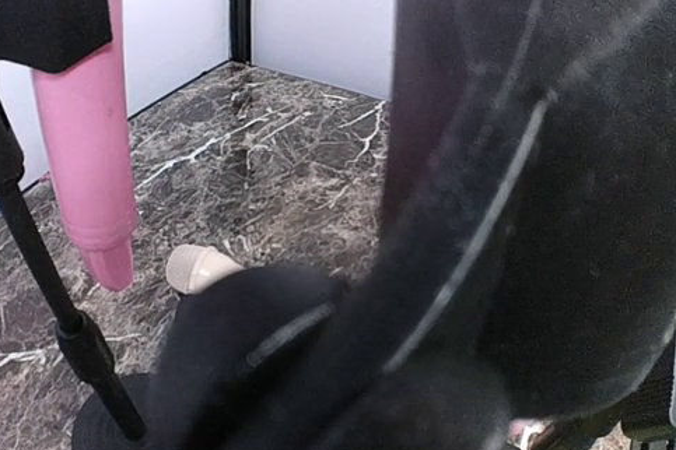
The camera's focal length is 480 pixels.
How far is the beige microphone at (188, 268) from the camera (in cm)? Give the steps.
True size ~ 5.2 cm
Endpoints: (167, 280), (219, 252)
Apparent size = sqrt((219 - 167)**2 + (280 - 252)**2) = 59 px
Distance from the camera = focal length * true size / apparent size = 480 * 5.2 / 59 = 42.3 cm
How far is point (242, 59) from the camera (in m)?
0.862
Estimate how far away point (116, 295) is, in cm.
41.9
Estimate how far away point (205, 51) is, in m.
0.783
